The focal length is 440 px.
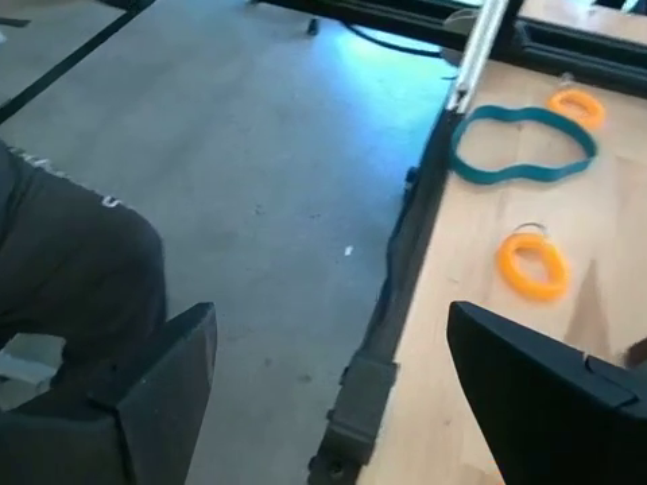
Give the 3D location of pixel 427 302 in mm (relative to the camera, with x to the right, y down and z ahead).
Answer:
(73, 42, 315)

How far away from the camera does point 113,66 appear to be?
5.978ft

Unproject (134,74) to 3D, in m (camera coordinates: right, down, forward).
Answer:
(-0.800, -0.708, 1.794)

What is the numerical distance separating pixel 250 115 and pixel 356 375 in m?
1.609

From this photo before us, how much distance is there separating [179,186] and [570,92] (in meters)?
1.249

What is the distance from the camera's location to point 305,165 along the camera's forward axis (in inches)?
61.87

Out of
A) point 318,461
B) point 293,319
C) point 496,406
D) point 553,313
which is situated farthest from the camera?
point 293,319

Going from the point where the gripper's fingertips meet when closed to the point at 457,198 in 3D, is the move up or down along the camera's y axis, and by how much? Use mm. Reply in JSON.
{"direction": "up", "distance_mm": 55}

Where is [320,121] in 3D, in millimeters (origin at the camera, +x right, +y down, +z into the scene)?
(-16, -469, 1705)

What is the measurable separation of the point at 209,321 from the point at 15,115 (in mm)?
1968

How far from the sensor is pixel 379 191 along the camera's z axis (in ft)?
5.009

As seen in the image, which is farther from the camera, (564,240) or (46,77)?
(46,77)

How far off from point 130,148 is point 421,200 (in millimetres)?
1442

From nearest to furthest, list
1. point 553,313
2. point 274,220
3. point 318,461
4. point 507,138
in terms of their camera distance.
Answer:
point 318,461 < point 553,313 < point 507,138 < point 274,220

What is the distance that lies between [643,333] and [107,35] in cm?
228.4

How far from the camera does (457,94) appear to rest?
0.441 meters

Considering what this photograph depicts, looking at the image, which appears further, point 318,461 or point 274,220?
point 274,220

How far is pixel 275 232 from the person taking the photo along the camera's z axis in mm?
1392

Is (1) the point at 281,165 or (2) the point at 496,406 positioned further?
(1) the point at 281,165

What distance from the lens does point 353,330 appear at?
1.227 meters

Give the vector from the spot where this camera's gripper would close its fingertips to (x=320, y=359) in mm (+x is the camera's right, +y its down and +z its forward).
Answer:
(-16, 291, 1057)

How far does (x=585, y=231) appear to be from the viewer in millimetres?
365

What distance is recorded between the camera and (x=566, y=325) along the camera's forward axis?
313mm

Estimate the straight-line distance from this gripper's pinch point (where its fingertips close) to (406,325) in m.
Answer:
0.204

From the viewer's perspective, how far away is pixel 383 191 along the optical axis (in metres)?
1.528

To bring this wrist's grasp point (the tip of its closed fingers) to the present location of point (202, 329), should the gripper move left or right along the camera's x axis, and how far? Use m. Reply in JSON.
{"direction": "left", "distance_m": 0.030}

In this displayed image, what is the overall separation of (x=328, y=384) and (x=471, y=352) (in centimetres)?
109.0
